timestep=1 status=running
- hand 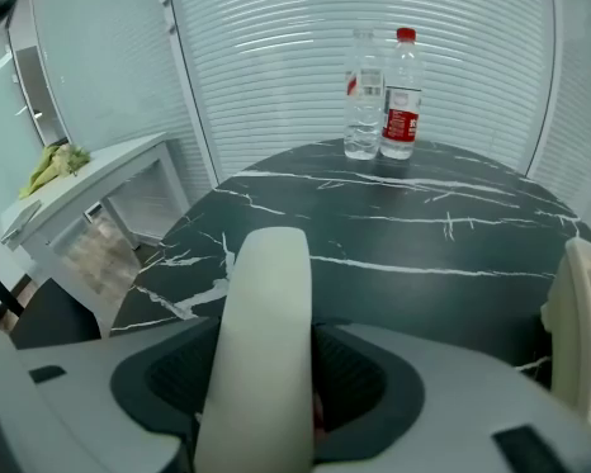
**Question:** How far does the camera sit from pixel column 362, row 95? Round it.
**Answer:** 25 cm

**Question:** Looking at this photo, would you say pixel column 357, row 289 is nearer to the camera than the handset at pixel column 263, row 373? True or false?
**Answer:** false

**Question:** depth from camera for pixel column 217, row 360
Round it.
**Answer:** 9 cm

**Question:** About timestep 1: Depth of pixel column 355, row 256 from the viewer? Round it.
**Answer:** 17 cm

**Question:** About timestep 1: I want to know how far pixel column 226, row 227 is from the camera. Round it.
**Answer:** 20 cm

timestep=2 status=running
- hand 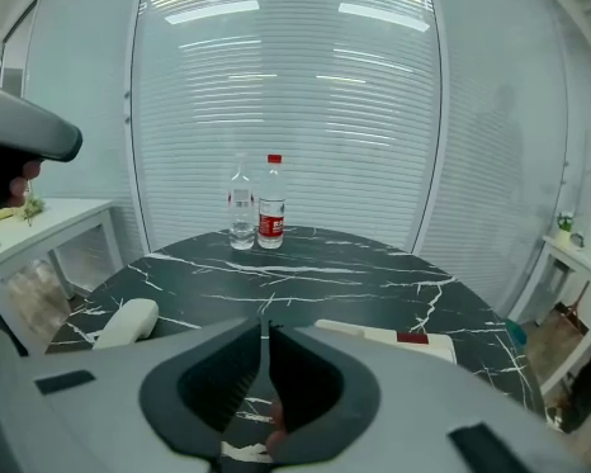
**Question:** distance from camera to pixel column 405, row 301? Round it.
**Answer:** 34 cm

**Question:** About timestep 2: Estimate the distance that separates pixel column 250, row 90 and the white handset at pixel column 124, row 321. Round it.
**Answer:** 65 cm

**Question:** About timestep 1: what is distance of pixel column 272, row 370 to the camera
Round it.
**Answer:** 9 cm

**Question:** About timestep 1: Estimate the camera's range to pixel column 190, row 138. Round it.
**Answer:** 57 cm

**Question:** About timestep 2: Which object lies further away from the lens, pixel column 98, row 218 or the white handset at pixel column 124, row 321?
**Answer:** pixel column 98, row 218

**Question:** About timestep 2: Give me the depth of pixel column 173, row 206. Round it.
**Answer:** 63 cm

